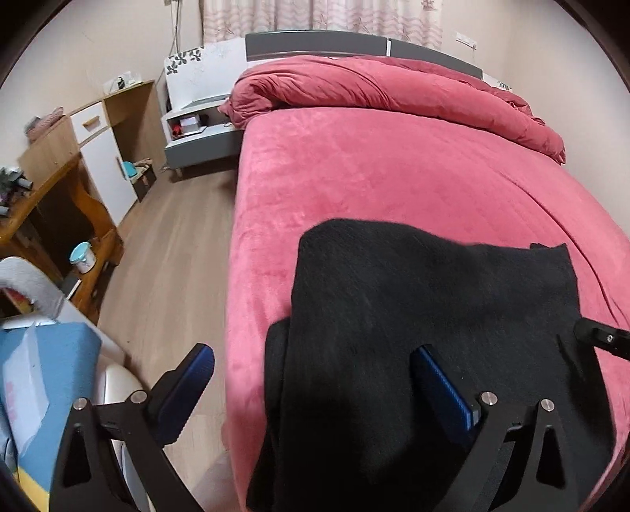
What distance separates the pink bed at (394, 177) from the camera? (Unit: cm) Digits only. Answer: 33.3
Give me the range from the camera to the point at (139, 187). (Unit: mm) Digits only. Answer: 1163
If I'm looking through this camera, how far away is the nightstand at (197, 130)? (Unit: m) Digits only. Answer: 1.172
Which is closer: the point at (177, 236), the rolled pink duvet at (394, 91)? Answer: rolled pink duvet at (394, 91)
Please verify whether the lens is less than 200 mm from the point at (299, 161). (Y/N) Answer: N
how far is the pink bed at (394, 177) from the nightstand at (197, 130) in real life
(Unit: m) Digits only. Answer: 1.380
